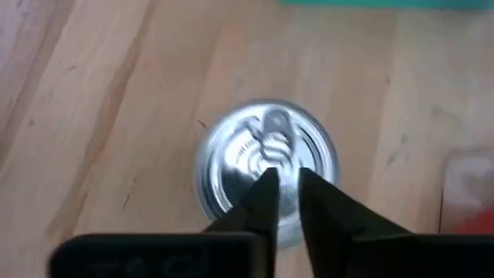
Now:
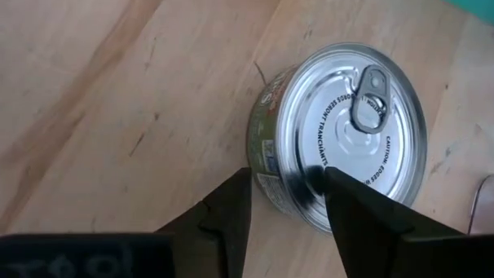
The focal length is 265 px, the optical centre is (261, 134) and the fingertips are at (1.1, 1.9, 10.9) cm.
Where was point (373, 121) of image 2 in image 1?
[285, 148]
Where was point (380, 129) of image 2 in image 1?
[291, 153]
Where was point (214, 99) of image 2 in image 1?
[173, 156]
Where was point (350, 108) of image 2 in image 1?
[260, 148]
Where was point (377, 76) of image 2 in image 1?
[278, 116]
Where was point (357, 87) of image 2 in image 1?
[261, 131]
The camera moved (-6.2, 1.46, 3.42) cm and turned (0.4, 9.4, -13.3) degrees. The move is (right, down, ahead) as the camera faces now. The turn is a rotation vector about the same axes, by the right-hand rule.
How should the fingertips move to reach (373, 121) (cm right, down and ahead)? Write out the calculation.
Same point in image 1: (285, 148)
Lens distortion: small
With the camera's turn undone = (285, 148) rotated by (-0.4, -9.4, 13.3) degrees = (238, 150)
Shift in x = 238 − 373 = -135 px
Pixels from centre = 238 − 261 = -23 px
Depth = (focal length × move right − pixels from centre × move ahead) / shift = (265 × (-6.2) − (-23) × 3.42) / (-135) = (-1643 − (-78.66)) / (-135) = -1564.34 / (-135) = 11.6 cm
Right of the camera = (x − centre x) × depth / focal length = (373 − 261) × 11.6 / 265 = 4.9 cm
Down from the camera = (y − centre y) × depth / focal length = (121 − 134) × 11.6 / 265 = -0.6 cm
From the fingertips = (right, down, depth) − fingertips = (4.9, -0.6, 11.6) − (1.1, 1.9, 10.9) = (3.8, -2.5, 0.7) cm
Between the fingers? no
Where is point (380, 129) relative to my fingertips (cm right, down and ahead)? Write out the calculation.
Same point in image 1: (291, 153)
Lens distortion: small
With the camera's turn undone = (291, 153) rotated by (-0.4, -9.4, 13.3) degrees = (242, 156)
Shift in x = 242 − 380 = -138 px
Pixels from centre = 242 − 261 = -19 px
Depth = (focal length × move right − pixels from centre × move ahead) / shift = (265 × (-6.2) − (-19) × 3.42) / (-138) = (-1643 − (-64.98)) / (-138) = -1578.02 / (-138) = 11.4 cm
Right of the camera = (x − centre x) × depth / focal length = (380 − 261) × 11.4 / 265 = 5.1 cm
Down from the camera = (y − centre y) × depth / focal length = (129 − 134) × 11.4 / 265 = -0.2 cm
From the fingertips = (right, down, depth) − fingertips = (5.1, -0.2, 11.4) − (1.1, 1.9, 10.9) = (4.0, -2.1, 0.5) cm
Between the fingers? maybe
